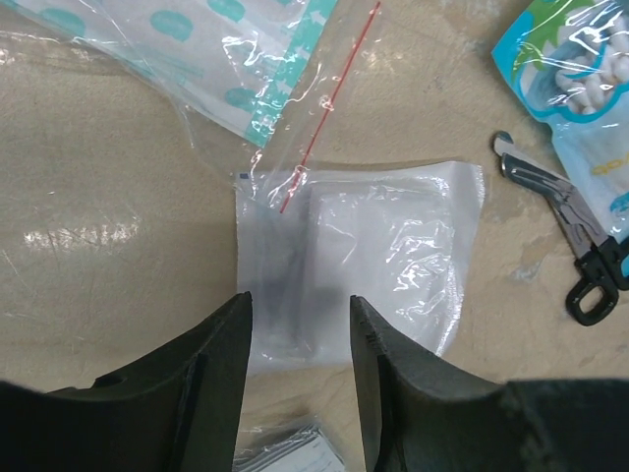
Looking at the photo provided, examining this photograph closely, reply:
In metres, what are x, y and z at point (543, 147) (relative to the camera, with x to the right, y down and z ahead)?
(0.109, -0.045, 0.185)

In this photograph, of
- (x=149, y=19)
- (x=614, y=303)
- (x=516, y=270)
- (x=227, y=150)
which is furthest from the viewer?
(x=614, y=303)

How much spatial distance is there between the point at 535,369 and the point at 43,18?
290 millimetres

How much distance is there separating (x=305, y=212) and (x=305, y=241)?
0.012m

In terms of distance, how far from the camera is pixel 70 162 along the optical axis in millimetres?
131

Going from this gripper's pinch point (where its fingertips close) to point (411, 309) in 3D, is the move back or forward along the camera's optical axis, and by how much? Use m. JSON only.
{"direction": "forward", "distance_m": 0.025}

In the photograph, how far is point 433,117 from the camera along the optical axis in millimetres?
165

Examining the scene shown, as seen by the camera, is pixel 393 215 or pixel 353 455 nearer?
pixel 393 215

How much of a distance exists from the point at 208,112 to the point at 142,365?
0.293 feet

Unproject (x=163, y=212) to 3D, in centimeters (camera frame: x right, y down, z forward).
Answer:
(-6.0, -1.0, 14.5)

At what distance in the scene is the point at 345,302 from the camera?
0.159 metres

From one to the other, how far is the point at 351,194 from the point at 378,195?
1.1cm

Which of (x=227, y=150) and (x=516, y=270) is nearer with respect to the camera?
(x=227, y=150)

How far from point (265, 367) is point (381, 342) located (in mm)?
99

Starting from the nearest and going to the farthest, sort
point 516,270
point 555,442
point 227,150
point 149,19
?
point 555,442
point 149,19
point 227,150
point 516,270

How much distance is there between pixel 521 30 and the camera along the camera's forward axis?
154 mm

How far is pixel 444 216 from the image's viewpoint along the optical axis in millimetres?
169

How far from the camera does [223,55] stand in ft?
0.422

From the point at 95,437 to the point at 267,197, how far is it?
0.114 meters

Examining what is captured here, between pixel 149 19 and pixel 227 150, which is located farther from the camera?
pixel 227 150

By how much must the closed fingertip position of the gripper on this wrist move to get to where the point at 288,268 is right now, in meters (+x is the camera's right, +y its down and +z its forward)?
(-0.006, -0.012, 0.018)

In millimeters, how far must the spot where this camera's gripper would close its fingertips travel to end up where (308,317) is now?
16

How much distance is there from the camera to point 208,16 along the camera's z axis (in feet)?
0.406

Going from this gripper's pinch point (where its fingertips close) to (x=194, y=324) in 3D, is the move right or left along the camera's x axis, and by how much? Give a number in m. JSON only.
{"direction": "left", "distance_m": 0.046}

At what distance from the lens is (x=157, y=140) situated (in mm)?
137

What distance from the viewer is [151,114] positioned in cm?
13.4

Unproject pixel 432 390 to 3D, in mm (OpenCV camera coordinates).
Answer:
(18, 24, 61)
